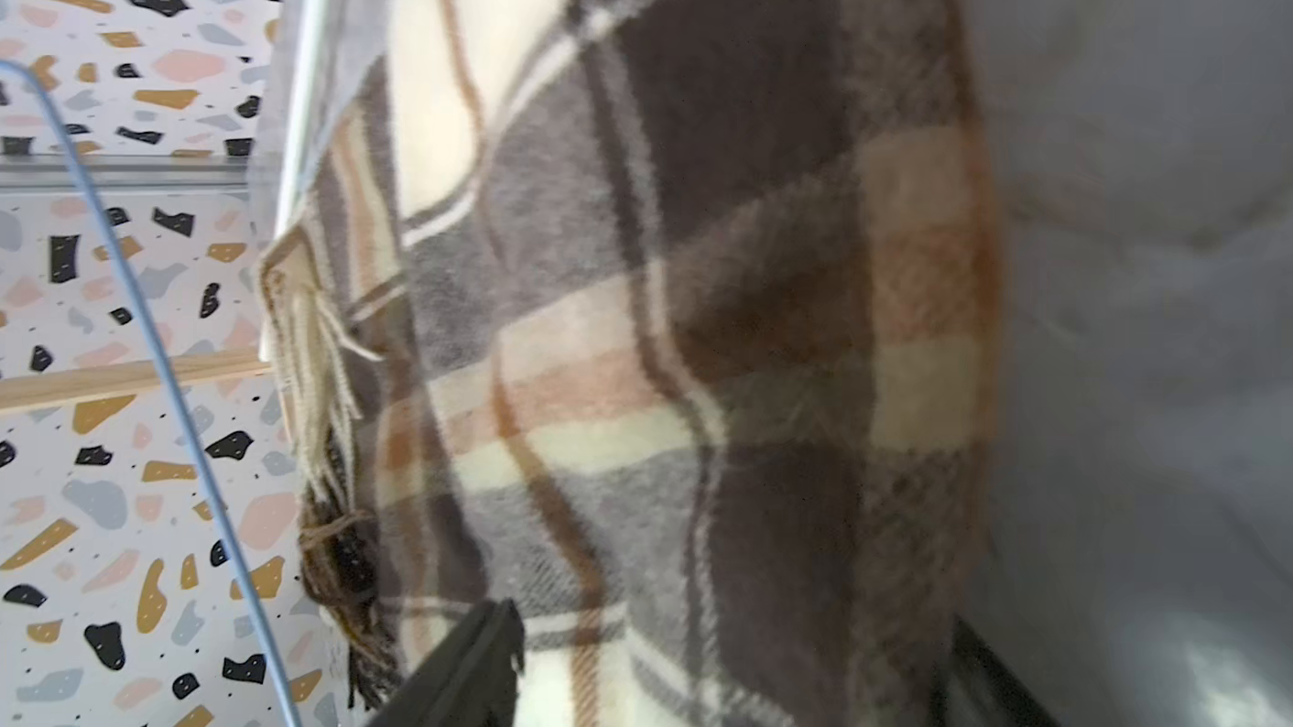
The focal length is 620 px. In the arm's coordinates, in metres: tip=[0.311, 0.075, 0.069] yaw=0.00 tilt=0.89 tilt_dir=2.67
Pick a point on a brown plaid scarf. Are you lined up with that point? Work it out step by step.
Brown plaid scarf: pixel (642, 233)
Spot straight below the gripper: (899, 520)
Offset right in the picture ≈ -0.035 m
Offset up in the picture ≈ 0.055 m
Picture right, in the arm's axes = (cos(yaw), sin(yaw)) = (cos(0.00), sin(0.00)) = (1.000, 0.000)
Picture up, in the arm's axes = (-sin(yaw), cos(yaw)) = (0.000, 1.000)
Move = offset right · picture right + offset up · picture up = -0.035 · (1.000, 0.000) + 0.055 · (0.000, 1.000) = (-0.035, 0.055) m
Goal = tip + move = (0.311, 0.075) + (-0.035, 0.055) = (0.276, 0.130) m
Distance to move = √((-0.035)² + 0.055²) = 0.065 m
Lined up (within 0.02 m)? 0.065 ≥ 0.02, so no
